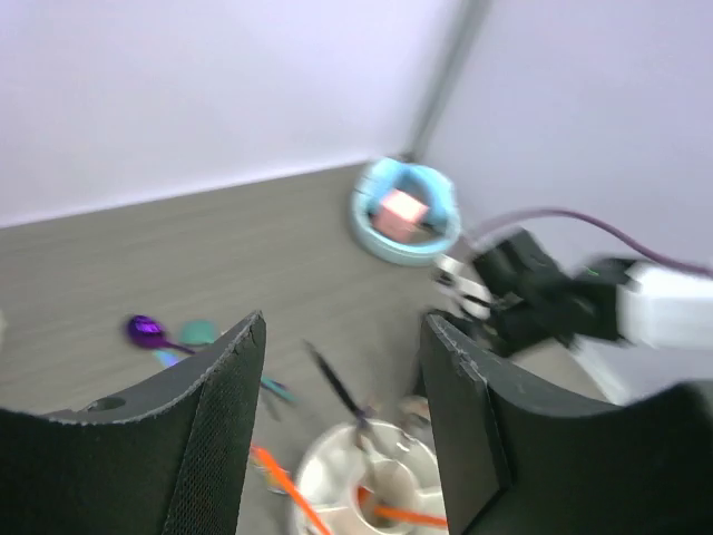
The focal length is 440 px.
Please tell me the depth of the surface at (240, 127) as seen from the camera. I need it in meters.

0.70m

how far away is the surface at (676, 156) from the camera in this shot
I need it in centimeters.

59cm

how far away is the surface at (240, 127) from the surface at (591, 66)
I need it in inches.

21in

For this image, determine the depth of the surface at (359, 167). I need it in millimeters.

862mm

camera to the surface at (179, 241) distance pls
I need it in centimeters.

64cm

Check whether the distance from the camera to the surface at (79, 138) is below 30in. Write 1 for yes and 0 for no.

1

